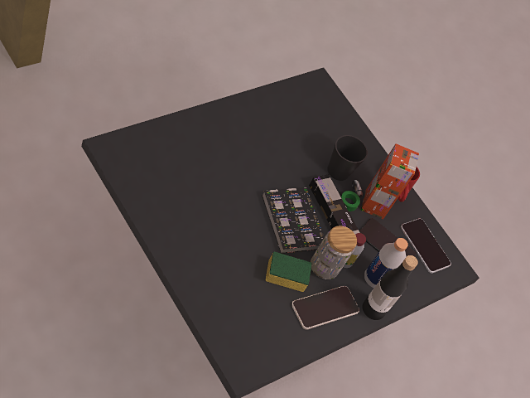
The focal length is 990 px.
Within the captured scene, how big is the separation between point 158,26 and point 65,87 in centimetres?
47.8

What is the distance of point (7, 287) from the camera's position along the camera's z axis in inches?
113.21

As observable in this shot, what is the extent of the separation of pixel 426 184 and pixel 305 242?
49.57 inches

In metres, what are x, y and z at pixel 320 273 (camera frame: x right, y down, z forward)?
(0.133, 0.179, 2.386)

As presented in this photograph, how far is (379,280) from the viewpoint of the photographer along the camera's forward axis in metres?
2.40

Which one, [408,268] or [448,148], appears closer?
[408,268]

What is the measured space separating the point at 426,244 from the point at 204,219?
0.59 meters

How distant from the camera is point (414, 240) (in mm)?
2544

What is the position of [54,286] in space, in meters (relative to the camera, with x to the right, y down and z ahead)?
(-0.624, 0.259, 2.920)

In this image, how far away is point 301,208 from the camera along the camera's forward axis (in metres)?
2.48

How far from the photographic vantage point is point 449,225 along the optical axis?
137.76 inches

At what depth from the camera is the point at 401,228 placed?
2561 mm

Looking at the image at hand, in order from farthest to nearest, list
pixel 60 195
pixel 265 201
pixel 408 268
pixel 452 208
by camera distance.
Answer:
pixel 452 208
pixel 60 195
pixel 265 201
pixel 408 268

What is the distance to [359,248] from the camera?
7.808 feet

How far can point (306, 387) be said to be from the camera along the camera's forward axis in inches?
116.99

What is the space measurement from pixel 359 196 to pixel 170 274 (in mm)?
578

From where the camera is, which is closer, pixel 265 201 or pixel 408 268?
pixel 408 268
